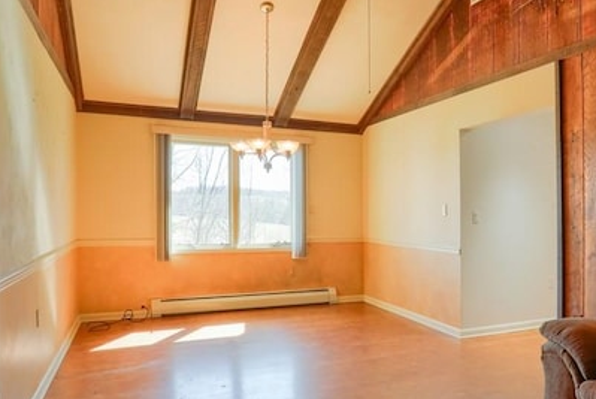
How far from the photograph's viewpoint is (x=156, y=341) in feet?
15.9

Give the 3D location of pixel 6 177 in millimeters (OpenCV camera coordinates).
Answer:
(-1511, -110, 2705)

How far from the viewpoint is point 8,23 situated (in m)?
2.70

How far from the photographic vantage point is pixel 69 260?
5.10m

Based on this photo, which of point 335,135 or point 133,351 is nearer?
point 133,351

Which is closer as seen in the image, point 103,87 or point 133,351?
point 133,351

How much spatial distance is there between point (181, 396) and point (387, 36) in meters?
3.99

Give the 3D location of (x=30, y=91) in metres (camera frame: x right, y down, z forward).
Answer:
(-1.69, -0.68, 3.31)

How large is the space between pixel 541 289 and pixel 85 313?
524 centimetres

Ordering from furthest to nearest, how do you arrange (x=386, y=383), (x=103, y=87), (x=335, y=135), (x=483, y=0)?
(x=335, y=135)
(x=103, y=87)
(x=483, y=0)
(x=386, y=383)

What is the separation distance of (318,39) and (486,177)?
7.44ft

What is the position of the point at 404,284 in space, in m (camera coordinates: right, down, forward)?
(1.32, 1.05, 5.65)

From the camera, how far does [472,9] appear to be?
441 centimetres

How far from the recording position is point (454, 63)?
470cm

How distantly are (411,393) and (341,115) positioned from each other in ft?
13.6

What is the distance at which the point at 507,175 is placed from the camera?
16.1 feet

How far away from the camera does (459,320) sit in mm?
4643

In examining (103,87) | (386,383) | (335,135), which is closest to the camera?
(386,383)

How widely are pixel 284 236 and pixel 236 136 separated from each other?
1.47 m

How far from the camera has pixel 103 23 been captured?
4746 mm

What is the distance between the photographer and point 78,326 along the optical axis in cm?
548

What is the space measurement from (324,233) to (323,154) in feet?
3.62
